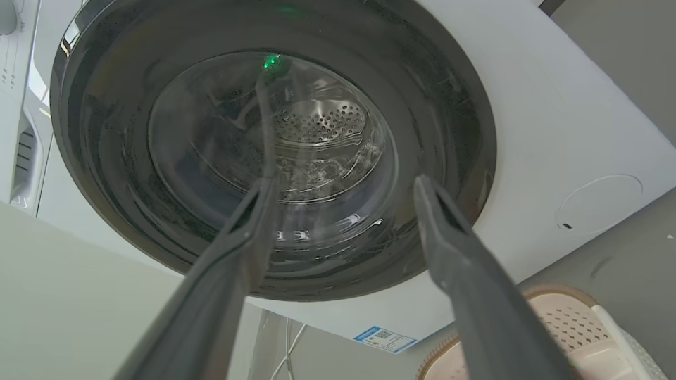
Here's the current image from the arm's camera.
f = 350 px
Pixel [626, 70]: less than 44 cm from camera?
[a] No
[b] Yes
[a]
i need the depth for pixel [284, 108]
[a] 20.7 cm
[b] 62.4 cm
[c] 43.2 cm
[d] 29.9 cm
[c]
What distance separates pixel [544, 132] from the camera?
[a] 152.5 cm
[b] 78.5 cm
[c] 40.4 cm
[c]
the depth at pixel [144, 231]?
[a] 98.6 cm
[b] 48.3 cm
[b]
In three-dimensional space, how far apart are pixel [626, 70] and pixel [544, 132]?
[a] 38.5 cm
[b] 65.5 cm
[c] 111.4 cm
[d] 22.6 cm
[a]
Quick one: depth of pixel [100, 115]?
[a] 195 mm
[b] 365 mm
[b]
